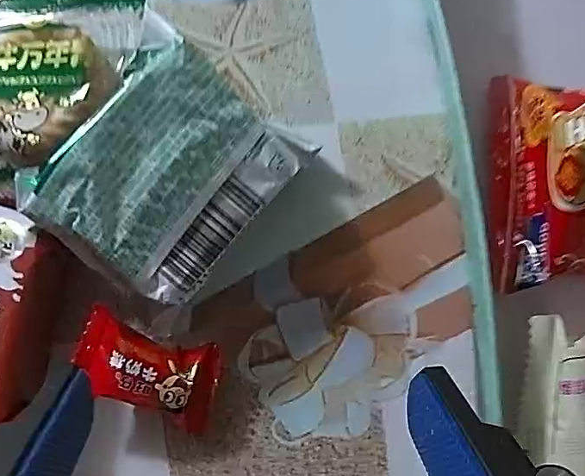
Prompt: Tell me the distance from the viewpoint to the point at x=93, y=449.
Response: Its depth is about 15.1cm.

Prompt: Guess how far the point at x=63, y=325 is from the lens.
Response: It's 15.9cm away.

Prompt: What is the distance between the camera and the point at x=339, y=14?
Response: That's 18.4cm.

